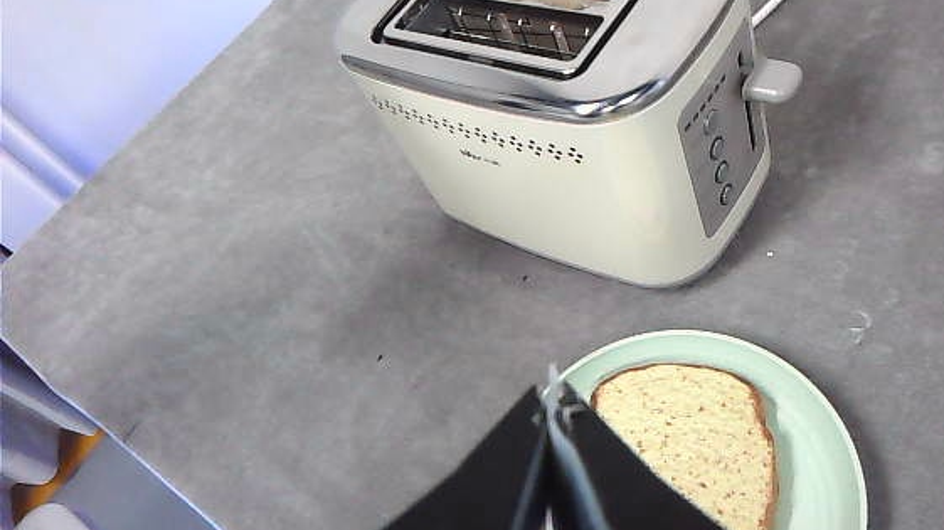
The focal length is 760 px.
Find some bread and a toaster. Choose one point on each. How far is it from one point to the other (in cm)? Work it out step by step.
Bread: at (690, 419), depth ≈ 43.7 cm
Toaster: at (589, 130), depth ≈ 39.4 cm
Gap in the image plane ≈ 17.1 cm
Depth gap = 43.7 - 39.4 = 4.3 cm
Total distance = √(gap in the image plane² + depth gap²) = √(17.1² + 4.3²) = 17.6 cm
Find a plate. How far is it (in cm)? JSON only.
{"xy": [820, 517], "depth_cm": 40.4}
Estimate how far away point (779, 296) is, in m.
0.492
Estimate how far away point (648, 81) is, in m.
0.380
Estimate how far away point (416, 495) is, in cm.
49.0
